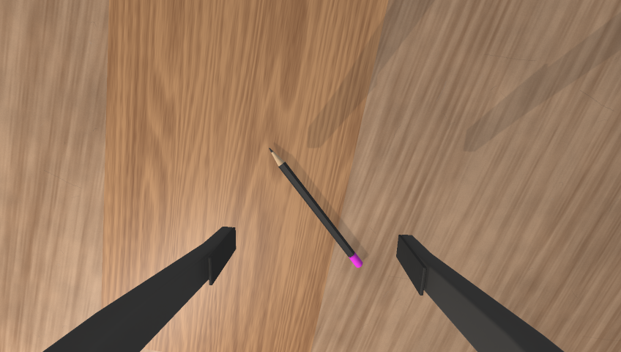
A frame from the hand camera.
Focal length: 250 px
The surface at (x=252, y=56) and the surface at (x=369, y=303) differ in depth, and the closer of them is the surface at (x=252, y=56).
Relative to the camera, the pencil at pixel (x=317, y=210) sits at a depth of 22 centimetres.
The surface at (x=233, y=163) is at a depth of 22 centimetres.
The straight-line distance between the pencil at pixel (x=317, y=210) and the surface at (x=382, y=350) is 17 centimetres.
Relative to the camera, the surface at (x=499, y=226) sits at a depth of 23 centimetres.
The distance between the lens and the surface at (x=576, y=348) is 25 centimetres.
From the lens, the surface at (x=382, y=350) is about 25 centimetres away.
